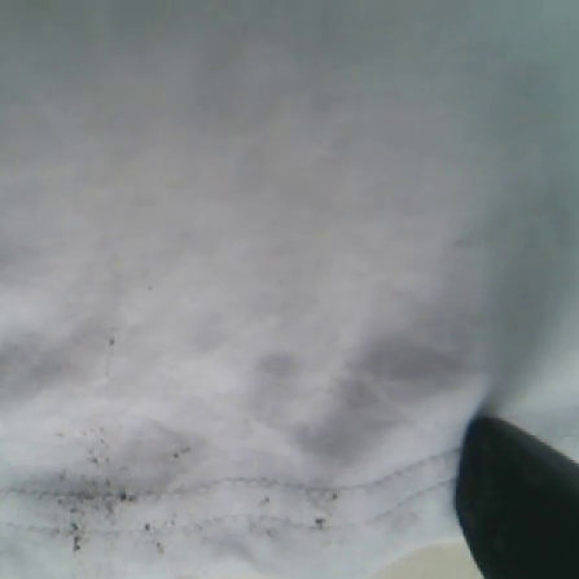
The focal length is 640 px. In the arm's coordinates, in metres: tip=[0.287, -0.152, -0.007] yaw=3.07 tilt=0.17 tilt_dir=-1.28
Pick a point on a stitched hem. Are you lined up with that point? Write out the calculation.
Stitched hem: at (222, 539)
Going straight down, the gripper lands at: (213, 464)
Gap right in the picture ≈ 0.002 m
Gap up in the picture ≈ -0.014 m
Picture right, in the arm's axes = (cos(yaw), sin(yaw)) = (cos(3.07), sin(3.07)) = (-0.997, 0.072)
Picture up, in the arm's axes = (-sin(yaw), cos(yaw)) = (-0.072, -0.997)
Move = gap right × picture right + gap up × picture up = 0.002 × (-0.997, 0.072) + (-0.014) × (-0.072, -0.997) = (-0.001, 0.014) m
Target = tip + move = (0.287, -0.152) + (-0.001, 0.014) = (0.286, -0.138) m
Length of the move = √((-0.001)² + 0.014²) = 0.014 m
Lined up (within 0.02 m)? 0.014 < 0.02, so yes
